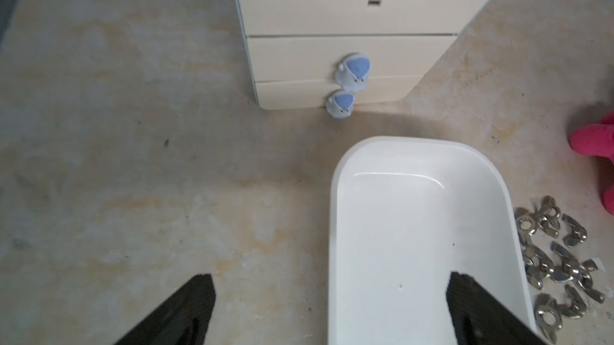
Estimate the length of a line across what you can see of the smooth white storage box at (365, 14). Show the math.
Actual size ≈ 16.7 cm
Endpoints: (239, 14), (475, 14)
Apparent size = 475 - 239 = 236 px
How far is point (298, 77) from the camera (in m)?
0.220
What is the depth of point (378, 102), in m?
0.301
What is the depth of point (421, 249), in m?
0.257
